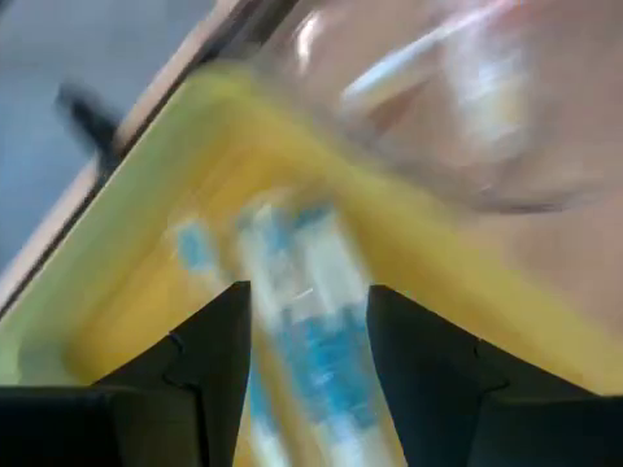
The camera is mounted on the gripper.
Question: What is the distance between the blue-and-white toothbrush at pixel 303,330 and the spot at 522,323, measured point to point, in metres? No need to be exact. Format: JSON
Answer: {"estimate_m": 0.11}

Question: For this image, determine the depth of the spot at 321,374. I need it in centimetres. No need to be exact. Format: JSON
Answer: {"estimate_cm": 21}

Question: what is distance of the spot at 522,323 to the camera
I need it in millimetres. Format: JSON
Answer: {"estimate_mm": 219}

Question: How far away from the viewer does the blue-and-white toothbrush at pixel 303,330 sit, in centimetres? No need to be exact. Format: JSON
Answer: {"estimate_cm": 22}

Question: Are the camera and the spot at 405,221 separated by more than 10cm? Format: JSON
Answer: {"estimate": true}

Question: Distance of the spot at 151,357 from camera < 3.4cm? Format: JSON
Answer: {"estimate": false}

